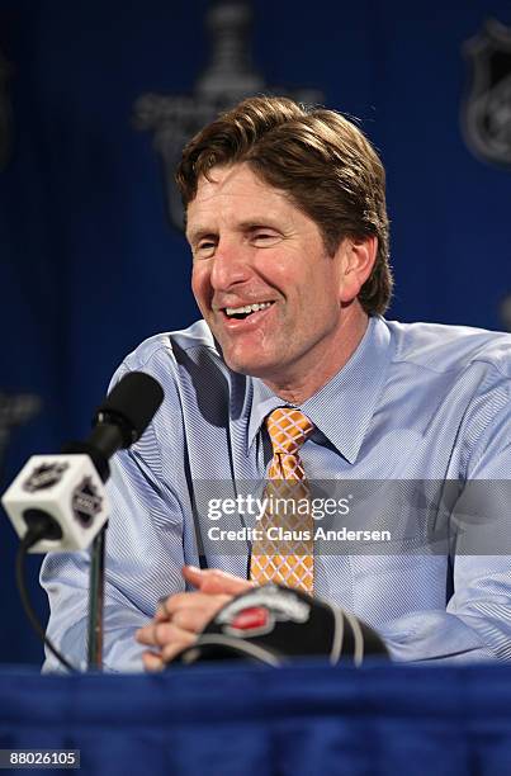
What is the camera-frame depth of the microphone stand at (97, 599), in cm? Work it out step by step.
Opposite edges: (98, 534), (95, 672)
Actual span across the view: about 12.1 cm
Span in pixels = sqrt((98 - 95)^2 + (672 - 534)^2) = 138 px
Focal length: about 4810 px
Depth = focal length * actual span / span in pixels = 4810 * 12.1 / 138 = 421.7 cm
